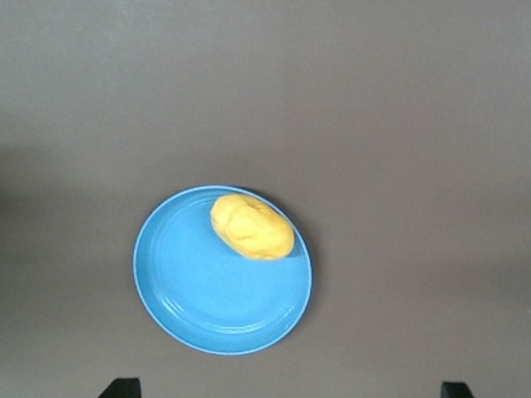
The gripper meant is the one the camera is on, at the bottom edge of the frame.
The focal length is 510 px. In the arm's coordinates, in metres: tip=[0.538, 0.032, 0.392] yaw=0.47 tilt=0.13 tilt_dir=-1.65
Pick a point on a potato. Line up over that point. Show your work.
Potato: at (253, 227)
Spot straight below the gripper: (340, 181)
Gap right in the picture ≈ -0.084 m
Gap up in the picture ≈ -0.037 m
Picture right, in the arm's axes = (cos(yaw), sin(yaw)) = (cos(0.47), sin(0.47)) = (0.892, 0.453)
Picture up, in the arm's axes = (-sin(yaw), cos(yaw)) = (-0.453, 0.892)
Move = gap right × picture right + gap up × picture up = -0.084 × (0.892, 0.453) + (-0.037) × (-0.453, 0.892) = (-0.058, -0.071) m
New position = tip + move = (0.538, 0.032) + (-0.058, -0.071) = (0.480, -0.039) m
Length of the move = √((-0.058)² + (-0.071)²) = 0.092 m
Lined up before the move (within 0.02 m)? 0.092 ≥ 0.02, so no
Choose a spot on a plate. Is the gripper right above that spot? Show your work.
Plate: at (221, 311)
Spot straight below the gripper: (340, 181)
Gap right in the picture ≈ -0.137 m
Gap up in the picture ≈ -0.151 m
Picture right, in the arm's axes = (cos(yaw), sin(yaw)) = (cos(0.47), sin(0.47)) = (0.892, 0.453)
Picture up, in the arm's axes = (-sin(yaw), cos(yaw)) = (-0.453, 0.892)
Move = gap right × picture right + gap up × picture up = -0.137 × (0.892, 0.453) + (-0.151) × (-0.453, 0.892) = (-0.054, -0.197) m
New position = tip + move = (0.538, 0.032) + (-0.054, -0.197) = (0.484, -0.165) m
Length of the move = √((-0.054)² + (-0.197)²) = 0.204 m
Lined up (within 0.02 m)? 0.204 ≥ 0.02, so no
